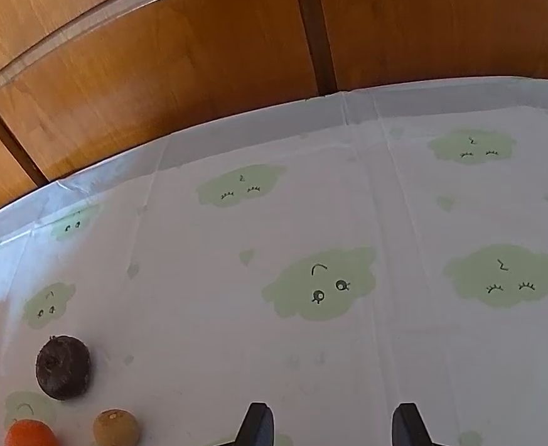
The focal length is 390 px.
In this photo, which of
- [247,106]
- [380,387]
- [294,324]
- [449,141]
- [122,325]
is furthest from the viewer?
[247,106]

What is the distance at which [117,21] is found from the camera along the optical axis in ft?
1.06

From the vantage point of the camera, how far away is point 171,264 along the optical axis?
26.9 cm

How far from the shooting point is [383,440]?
0.502 ft

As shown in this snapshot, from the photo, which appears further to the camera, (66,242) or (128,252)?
(66,242)

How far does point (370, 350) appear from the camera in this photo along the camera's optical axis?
0.610 feet

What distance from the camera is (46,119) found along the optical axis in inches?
15.52

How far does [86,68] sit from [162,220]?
209 millimetres

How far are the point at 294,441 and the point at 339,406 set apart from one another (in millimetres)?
28

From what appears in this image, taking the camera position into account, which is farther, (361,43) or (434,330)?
(361,43)

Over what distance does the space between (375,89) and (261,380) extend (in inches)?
11.35

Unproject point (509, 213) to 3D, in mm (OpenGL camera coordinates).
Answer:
(152, 13, -220)

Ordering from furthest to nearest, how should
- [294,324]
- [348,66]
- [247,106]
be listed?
1. [247,106]
2. [348,66]
3. [294,324]

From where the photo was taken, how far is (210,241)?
272 millimetres

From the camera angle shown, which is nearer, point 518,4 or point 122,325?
point 122,325

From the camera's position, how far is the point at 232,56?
0.36 metres

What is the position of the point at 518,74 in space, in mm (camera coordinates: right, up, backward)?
(253, 180, -341)

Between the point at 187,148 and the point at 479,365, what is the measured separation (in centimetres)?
30.9

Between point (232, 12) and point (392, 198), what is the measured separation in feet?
0.76

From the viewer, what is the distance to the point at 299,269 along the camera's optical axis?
9.18 inches

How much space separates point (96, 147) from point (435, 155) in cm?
37.2

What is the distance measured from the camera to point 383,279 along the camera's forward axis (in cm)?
21.2

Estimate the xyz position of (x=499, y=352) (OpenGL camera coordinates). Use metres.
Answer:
(0.115, -0.062, -0.164)
